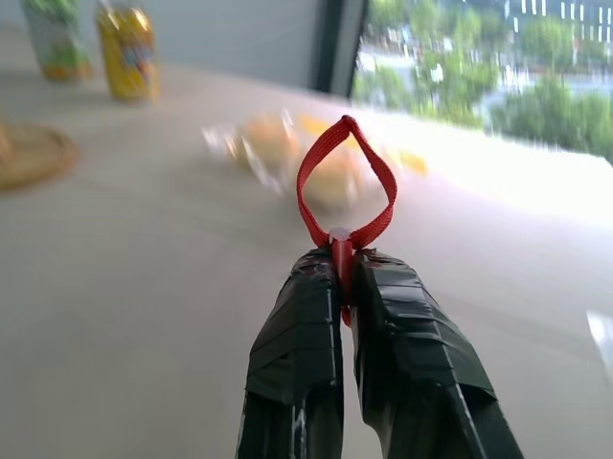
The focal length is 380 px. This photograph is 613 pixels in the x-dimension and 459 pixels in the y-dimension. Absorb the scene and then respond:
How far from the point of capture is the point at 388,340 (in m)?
0.062

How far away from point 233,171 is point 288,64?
57.6 centimetres

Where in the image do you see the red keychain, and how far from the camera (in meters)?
[345, 182], 0.356 meters

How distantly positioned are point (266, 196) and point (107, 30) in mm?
332

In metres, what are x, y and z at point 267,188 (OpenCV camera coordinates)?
(-0.031, -0.038, 0.352)

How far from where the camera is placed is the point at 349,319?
0.091 metres

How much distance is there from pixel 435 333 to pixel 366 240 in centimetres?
4.0

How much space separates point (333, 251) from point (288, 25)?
85.6 centimetres

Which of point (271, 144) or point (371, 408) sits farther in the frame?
point (271, 144)

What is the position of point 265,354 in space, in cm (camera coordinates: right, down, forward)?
(-0.6, 2.1, 6.3)

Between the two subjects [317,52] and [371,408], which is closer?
[371,408]

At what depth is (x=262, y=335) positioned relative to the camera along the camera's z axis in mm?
68

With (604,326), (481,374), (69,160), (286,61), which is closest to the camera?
(481,374)

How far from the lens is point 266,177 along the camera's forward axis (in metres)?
0.369

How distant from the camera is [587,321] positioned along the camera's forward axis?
0.256 metres

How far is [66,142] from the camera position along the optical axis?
0.379m

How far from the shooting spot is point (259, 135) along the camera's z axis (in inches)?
15.58

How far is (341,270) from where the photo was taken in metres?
0.090
